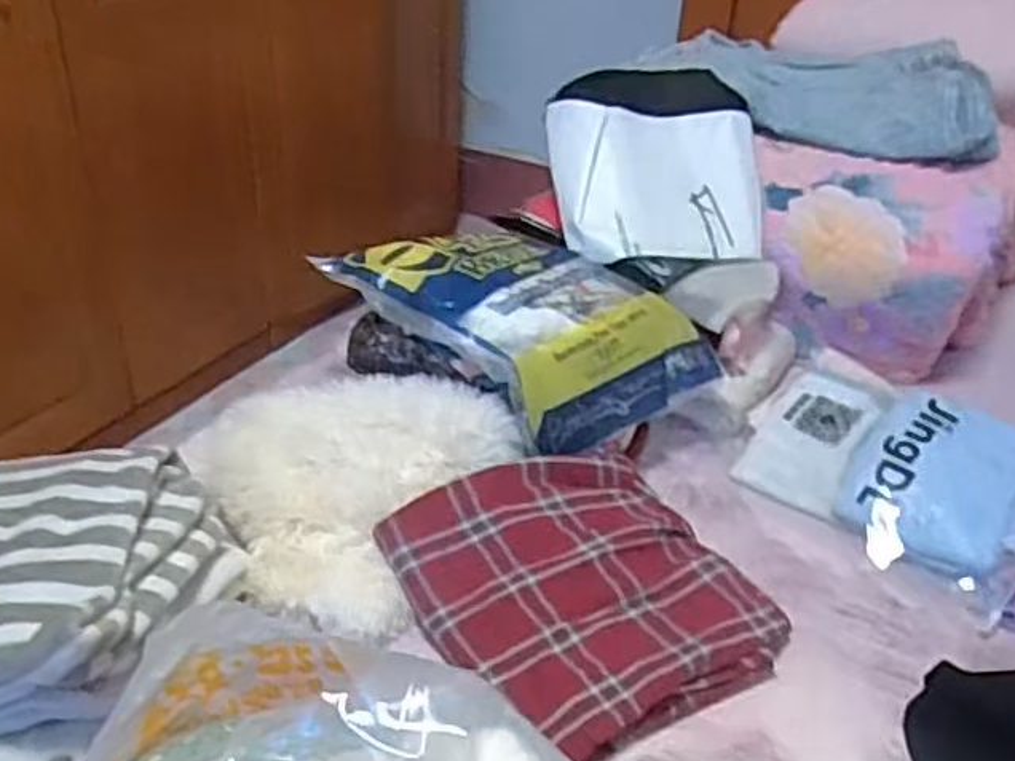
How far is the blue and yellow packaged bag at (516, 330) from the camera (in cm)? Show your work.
Opposite edges: (311, 257), (719, 374)
Physical size ≈ 45.5 cm
Size in pixels = sqrt((719 - 311)^2 + (374 - 257)^2) = 424 px
Focal length ≈ 960 px
Depth = focal length * physical size / size in pixels = 960 * 45.5 / 424 = 103.0 cm
